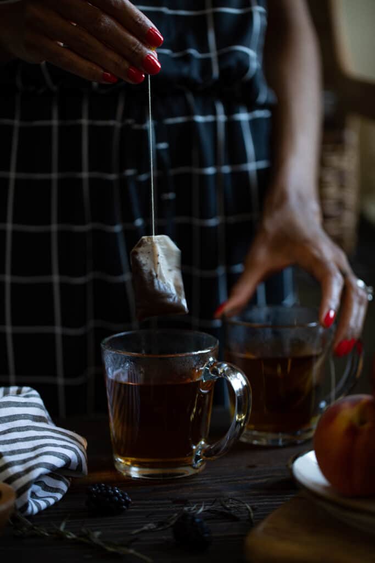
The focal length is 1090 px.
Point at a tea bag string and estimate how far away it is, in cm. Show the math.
Location: (151, 163)
Edges: (149, 74), (154, 237)
Apparent size = sqrt((154 - 149)^2 + (237 - 74)^2) = 163 px
True size ≈ 10.9 cm
Distance = focal length * true size / apparent size = 1090 * 10.9 / 163 = 72.9 cm
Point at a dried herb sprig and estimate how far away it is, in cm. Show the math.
Location: (197, 509)
Edges: (130, 532), (250, 505)
Apparent size = sqrt((250 - 130)^2 + (532 - 505)^2) = 123 px
True size ≈ 7.9 cm
Distance = focal length * true size / apparent size = 1090 * 7.9 / 123 = 70.0 cm
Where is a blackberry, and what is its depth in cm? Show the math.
Location: (107, 499)
Edges: (87, 496), (131, 503)
Apparent size = sqrt((131 - 87)^2 + (503 - 496)^2) = 45 px
True size ≈ 2.8 cm
Distance = focal length * true size / apparent size = 1090 * 2.8 / 45 = 67.8 cm
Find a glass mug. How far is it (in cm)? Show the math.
Location: (167, 401)
Edges: (160, 330), (175, 476)
Apparent size = sqrt((175 - 160)^2 + (476 - 330)^2) = 147 px
True size ≈ 10.2 cm
Distance = focal length * true size / apparent size = 1090 * 10.2 / 147 = 75.6 cm
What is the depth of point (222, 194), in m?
1.033
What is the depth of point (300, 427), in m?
0.838
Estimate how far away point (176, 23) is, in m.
0.962
